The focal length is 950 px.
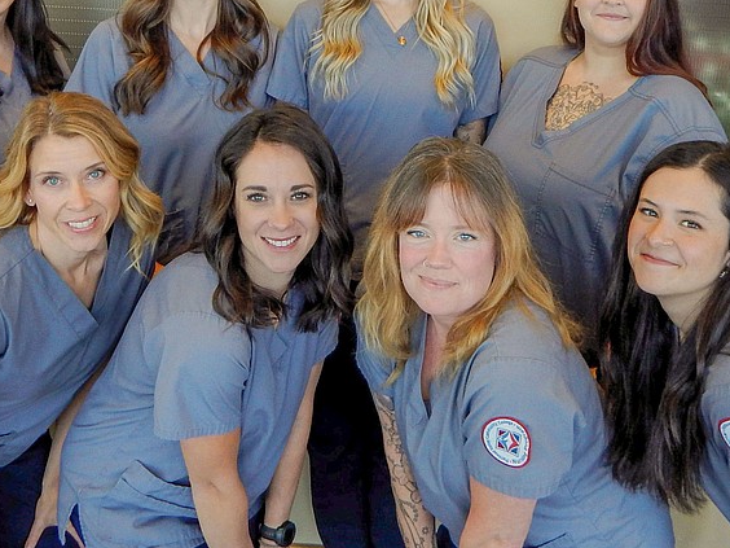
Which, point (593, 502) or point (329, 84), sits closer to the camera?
point (593, 502)

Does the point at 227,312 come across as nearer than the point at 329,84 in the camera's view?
Yes

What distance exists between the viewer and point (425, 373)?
1.70 metres

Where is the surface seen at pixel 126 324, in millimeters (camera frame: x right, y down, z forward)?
(-475, 100, 1925)

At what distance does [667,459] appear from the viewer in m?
1.58

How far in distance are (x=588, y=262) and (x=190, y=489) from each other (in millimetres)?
916

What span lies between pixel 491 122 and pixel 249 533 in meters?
1.05

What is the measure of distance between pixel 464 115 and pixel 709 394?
95cm

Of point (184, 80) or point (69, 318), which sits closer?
point (69, 318)

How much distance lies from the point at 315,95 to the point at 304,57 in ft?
0.28

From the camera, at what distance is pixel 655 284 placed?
4.89 ft

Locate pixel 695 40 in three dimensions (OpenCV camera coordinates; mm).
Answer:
(808, -569, 2260)

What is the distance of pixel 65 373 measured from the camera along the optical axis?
1.85 m

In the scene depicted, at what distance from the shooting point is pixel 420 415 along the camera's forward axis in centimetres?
169

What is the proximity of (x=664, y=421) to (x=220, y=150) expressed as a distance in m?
0.89

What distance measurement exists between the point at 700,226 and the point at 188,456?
37.4 inches

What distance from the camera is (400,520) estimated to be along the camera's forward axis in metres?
1.86

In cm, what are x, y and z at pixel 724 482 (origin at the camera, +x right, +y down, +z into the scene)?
(61, 35, 158)

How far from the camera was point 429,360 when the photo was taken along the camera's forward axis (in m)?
1.70

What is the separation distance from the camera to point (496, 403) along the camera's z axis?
1478 mm

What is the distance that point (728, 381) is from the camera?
140cm
